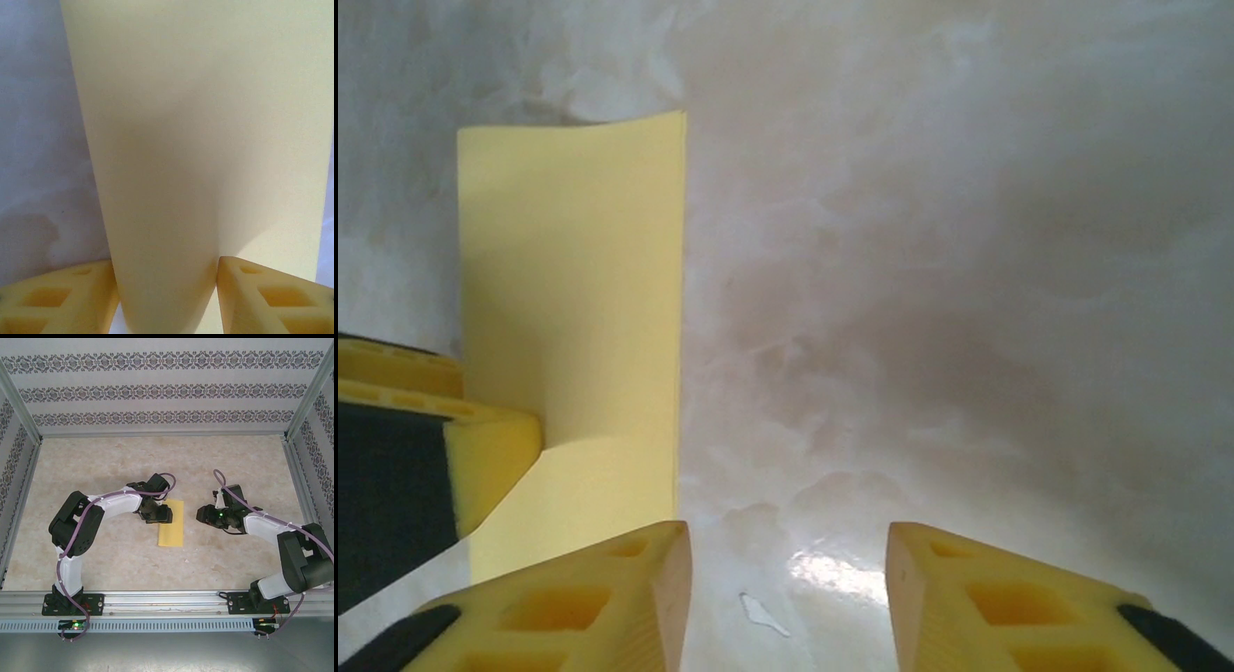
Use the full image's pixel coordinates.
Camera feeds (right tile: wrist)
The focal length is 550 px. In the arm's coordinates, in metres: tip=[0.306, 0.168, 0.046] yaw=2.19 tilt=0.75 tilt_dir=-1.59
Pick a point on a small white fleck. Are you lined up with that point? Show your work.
Small white fleck: pixel (755, 610)
Going straight down, the gripper lands at: (885, 496)
Gap right in the image ≈ -0.037 m
Gap up in the image ≈ -0.039 m
Image right, in the arm's axes = (cos(yaw), sin(yaw)) = (cos(2.19), sin(2.19)) = (-0.580, 0.814)
Image up, in the arm's axes = (-sin(yaw), cos(yaw)) = (-0.814, -0.580)
Move = gap right × image right + gap up × image up = -0.037 × (-0.580, 0.814) + (-0.039) × (-0.814, -0.580) = (0.053, -0.007) m
Target = tip + move = (0.306, 0.168) + (0.053, -0.007) = (0.359, 0.161) m
Distance to move = √(0.053² + (-0.007)²) = 0.053 m
Lined up (within 0.02 m)? 0.053 ≥ 0.02, so no
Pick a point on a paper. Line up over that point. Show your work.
Paper: pixel (569, 308)
Going straight down, the gripper lands at: (885, 496)
Gap right in the image ≈ -0.115 m
Gap up in the image ≈ 0.043 m
Image right, in the arm's axes = (cos(yaw), sin(yaw)) = (cos(2.19), sin(2.19)) = (-0.580, 0.814)
Image up, in the arm's axes = (-sin(yaw), cos(yaw)) = (-0.814, -0.580)
Move = gap right × image right + gap up × image up = -0.115 × (-0.580, 0.814) + 0.043 × (-0.814, -0.580) = (0.032, -0.119) m
Target = tip + move = (0.306, 0.168) + (0.032, -0.119) = (0.338, 0.049) m
Distance to move = √(0.032² + (-0.119)²) = 0.123 m
Lined up before moving (within 0.02 m)? 0.123 ≥ 0.02, so no
